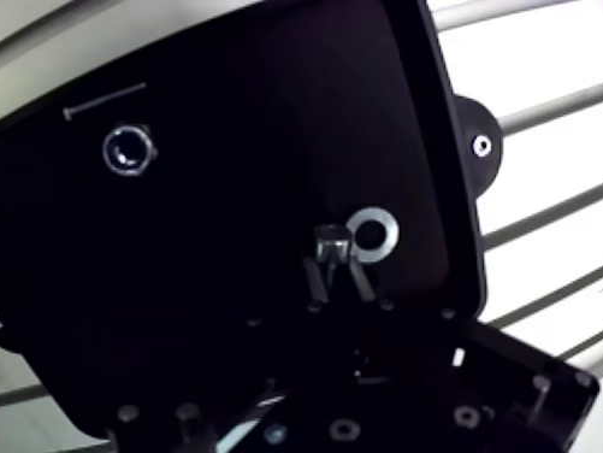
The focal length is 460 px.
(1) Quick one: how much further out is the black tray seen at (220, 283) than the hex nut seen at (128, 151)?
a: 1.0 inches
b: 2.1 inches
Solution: a
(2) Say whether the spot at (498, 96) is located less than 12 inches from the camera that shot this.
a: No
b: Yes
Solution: b
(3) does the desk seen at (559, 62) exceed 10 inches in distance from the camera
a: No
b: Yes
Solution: a
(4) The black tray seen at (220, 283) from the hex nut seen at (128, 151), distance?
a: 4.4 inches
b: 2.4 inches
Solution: b
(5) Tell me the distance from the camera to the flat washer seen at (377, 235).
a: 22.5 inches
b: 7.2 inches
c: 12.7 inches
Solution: b
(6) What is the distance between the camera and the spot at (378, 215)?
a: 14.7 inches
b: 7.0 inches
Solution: b
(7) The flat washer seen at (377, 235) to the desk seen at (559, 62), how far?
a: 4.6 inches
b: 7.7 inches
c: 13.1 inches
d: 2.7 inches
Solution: a
